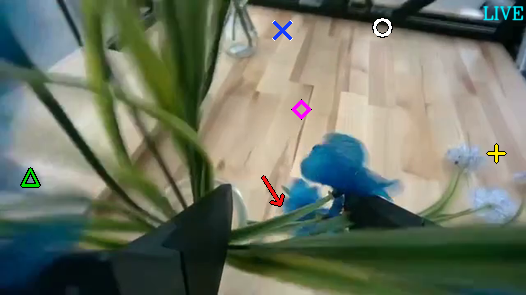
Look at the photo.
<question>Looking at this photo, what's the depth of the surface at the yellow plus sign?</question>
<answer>36.1 cm</answer>
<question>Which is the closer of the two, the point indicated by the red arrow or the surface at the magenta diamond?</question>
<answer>the point indicated by the red arrow</answer>
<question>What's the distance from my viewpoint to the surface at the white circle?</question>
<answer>59.8 cm</answer>
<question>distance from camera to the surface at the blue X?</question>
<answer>56.5 cm</answer>
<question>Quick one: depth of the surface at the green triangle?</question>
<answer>29.4 cm</answer>
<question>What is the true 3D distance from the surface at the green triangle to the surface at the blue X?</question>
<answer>49.4 cm</answer>
